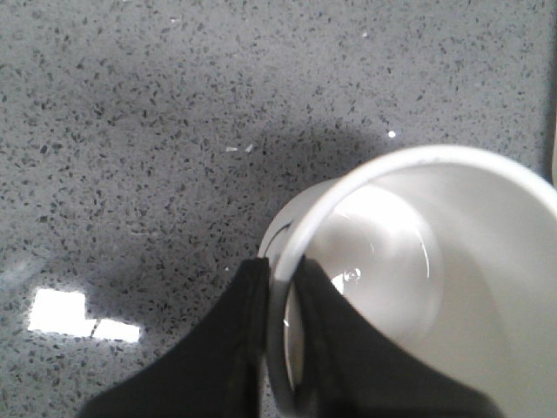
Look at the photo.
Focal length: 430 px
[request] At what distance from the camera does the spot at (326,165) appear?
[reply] 195 millimeters.
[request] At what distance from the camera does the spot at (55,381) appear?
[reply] 165 millimeters.
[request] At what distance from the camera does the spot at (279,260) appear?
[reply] 109 millimeters.
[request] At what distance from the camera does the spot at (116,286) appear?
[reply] 172 millimeters.
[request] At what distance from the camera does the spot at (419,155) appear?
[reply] 114 millimeters.
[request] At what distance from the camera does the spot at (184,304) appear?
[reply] 177 millimeters.
